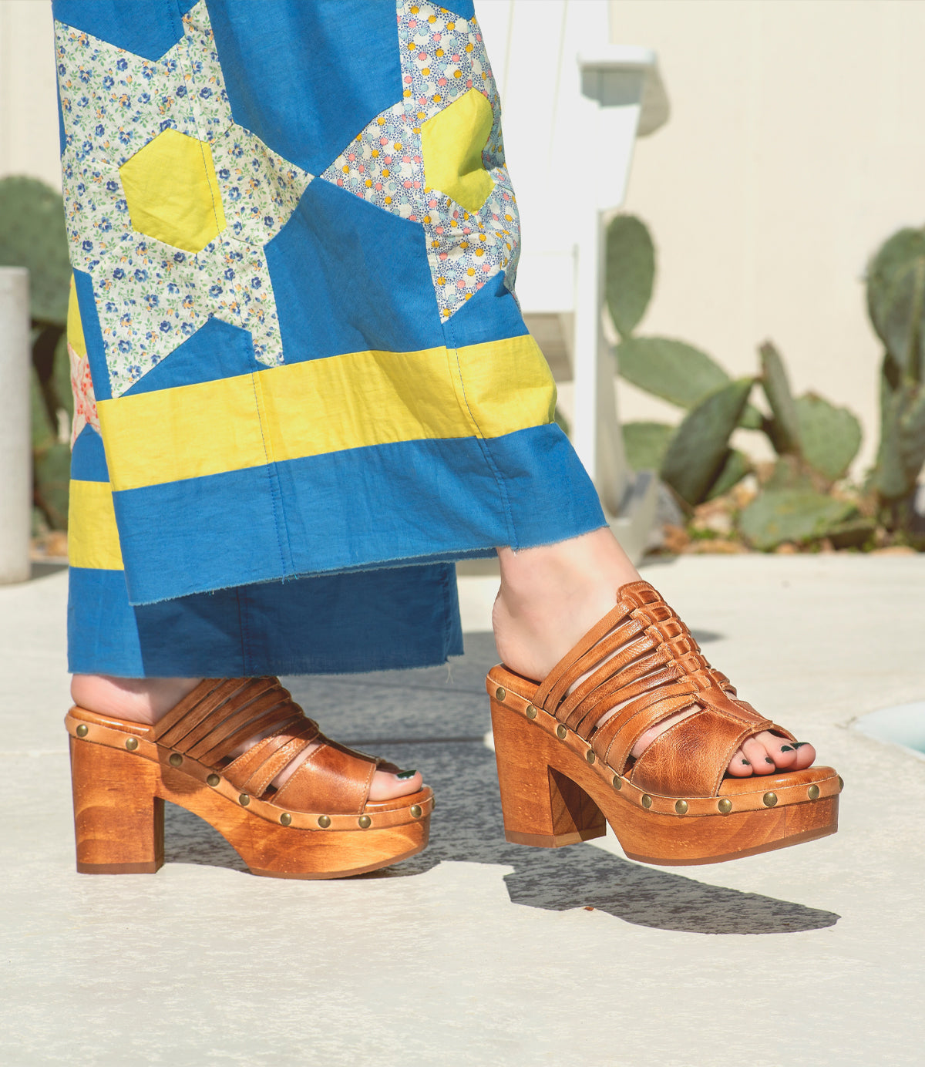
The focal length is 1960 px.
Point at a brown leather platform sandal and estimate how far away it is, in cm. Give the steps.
Location: (233, 786)
Endpoints: (71, 764), (429, 812)
Apparent size = sqrt((429 - 71)**2 + (812 - 764)**2) = 361 px
Physical size ~ 25.1 cm
Depth = focal length * physical size / apparent size = 1960 * 25.1 / 361 = 136.3 cm
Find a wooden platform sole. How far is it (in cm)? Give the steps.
Location: (256, 839)
Endpoints: (74, 803), (422, 848)
Apparent size = sqrt((422 - 74)**2 + (848 - 803)**2) = 351 px
Physical size ~ 24.4 cm
Depth = focal length * physical size / apparent size = 1960 * 24.4 / 351 = 136.3 cm
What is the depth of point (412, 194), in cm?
121.9
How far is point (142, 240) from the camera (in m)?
1.29
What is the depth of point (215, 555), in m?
1.27
